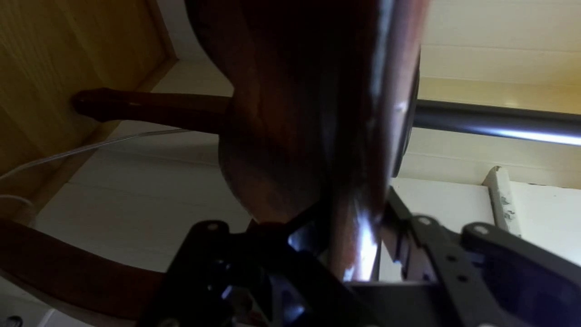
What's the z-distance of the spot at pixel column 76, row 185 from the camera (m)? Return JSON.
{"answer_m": 0.512}
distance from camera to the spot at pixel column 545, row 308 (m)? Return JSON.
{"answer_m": 0.098}
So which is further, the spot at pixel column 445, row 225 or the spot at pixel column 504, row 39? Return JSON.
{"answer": "spot at pixel column 504, row 39"}
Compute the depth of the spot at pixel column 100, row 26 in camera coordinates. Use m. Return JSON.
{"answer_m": 0.543}
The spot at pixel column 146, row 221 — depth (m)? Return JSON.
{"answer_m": 0.474}
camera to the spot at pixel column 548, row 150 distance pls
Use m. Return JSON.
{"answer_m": 0.511}
